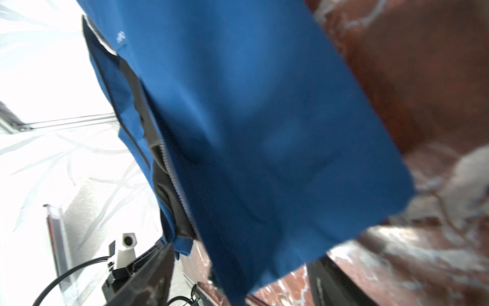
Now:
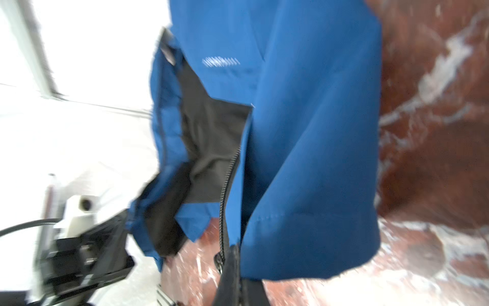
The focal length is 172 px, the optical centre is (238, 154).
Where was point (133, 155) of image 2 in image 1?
[121, 162]
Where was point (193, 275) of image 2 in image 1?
[199, 261]
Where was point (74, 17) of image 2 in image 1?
out of view
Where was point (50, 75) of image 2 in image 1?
[5, 108]
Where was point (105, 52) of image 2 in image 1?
[43, 65]
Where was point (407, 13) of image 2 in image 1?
out of view
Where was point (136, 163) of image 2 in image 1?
[127, 169]
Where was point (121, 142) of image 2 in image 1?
[106, 153]
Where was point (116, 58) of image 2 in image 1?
[57, 68]
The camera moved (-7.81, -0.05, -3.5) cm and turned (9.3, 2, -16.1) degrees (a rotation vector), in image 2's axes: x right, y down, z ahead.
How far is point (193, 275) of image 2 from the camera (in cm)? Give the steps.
In image 1: (199, 261)
Lens distortion: small, but non-square pixels can throw off triangulation
Estimated depth ≈ 41.5 cm
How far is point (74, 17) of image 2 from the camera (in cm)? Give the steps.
In image 1: out of view, so can't triangulate
Estimated depth ≈ 47.5 cm
